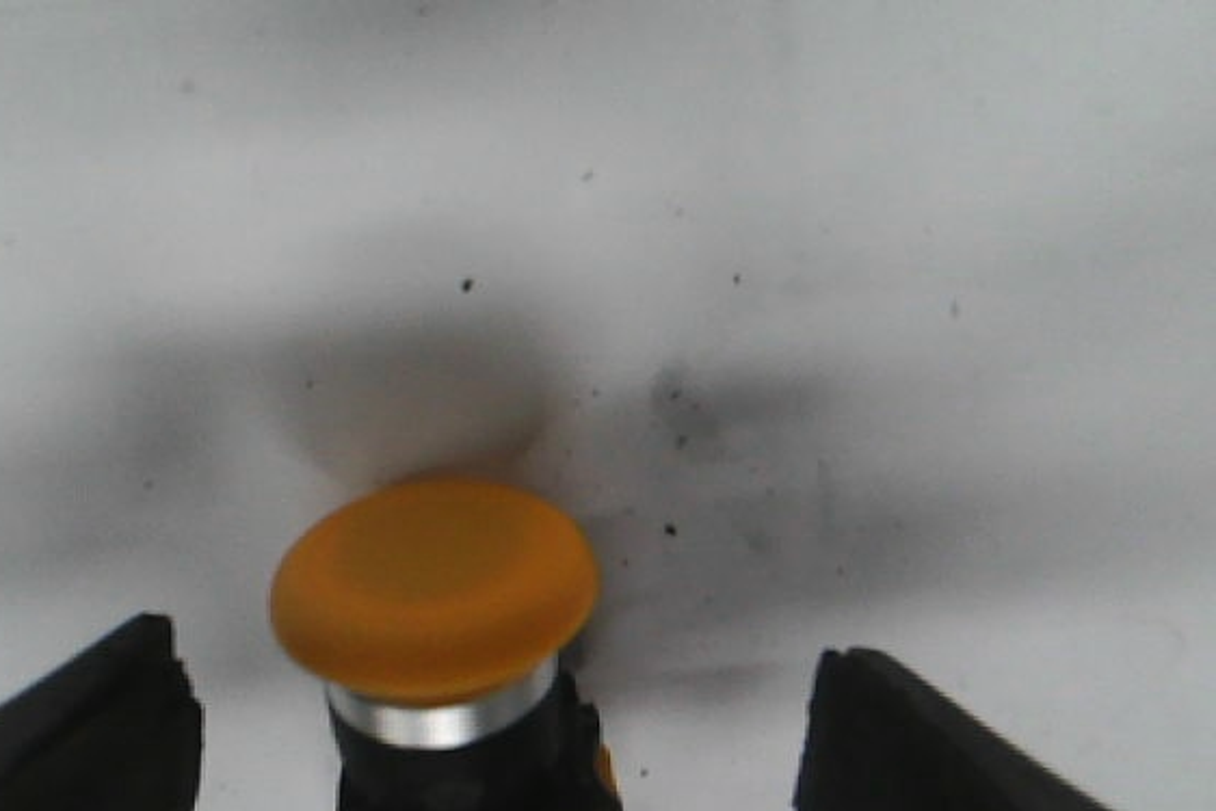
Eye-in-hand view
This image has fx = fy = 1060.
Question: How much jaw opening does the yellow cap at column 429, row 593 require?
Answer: 3.6 cm

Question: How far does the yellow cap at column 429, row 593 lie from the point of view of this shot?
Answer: 11.8 cm

